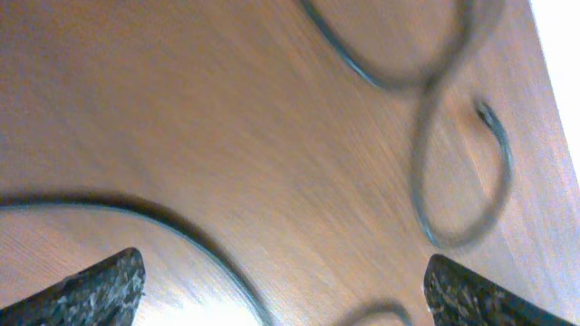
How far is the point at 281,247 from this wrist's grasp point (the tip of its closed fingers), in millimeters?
128

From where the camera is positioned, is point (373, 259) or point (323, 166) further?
point (373, 259)

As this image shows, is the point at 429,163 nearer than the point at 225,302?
No

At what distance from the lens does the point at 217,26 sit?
0.585 ft

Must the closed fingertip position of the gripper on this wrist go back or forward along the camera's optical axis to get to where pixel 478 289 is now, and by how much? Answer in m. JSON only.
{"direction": "back", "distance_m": 0.022}

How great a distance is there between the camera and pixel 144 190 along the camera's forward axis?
17.5 cm

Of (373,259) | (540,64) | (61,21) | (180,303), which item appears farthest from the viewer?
(540,64)

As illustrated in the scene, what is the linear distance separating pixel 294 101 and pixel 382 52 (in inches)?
3.42

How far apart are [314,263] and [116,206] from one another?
0.15m

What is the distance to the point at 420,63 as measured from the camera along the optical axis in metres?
0.25

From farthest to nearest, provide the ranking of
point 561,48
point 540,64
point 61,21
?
1. point 540,64
2. point 561,48
3. point 61,21

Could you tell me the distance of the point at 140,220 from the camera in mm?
176

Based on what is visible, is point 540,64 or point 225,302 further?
point 540,64

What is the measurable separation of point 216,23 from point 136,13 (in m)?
0.04

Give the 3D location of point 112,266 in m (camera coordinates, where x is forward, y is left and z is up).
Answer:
(0.078, 0.047, -0.028)

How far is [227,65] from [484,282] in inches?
6.64

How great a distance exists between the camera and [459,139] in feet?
0.93

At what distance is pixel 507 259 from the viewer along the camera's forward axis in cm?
35.1

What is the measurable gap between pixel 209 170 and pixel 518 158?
0.34 m

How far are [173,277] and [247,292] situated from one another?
0.05 m

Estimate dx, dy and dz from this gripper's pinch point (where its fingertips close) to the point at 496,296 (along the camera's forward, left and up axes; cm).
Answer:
(-2.8, -4.9, 0.3)

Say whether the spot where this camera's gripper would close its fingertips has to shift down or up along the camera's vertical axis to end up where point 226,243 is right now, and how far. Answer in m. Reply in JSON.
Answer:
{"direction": "down", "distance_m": 0.021}

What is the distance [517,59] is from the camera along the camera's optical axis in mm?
302

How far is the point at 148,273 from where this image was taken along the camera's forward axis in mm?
183

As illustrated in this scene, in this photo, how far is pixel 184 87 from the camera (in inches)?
6.91

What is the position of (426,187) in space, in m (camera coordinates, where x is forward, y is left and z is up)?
(0.275, -0.127, -0.023)

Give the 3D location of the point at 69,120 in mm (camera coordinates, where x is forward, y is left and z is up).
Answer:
(155, 118, 23)
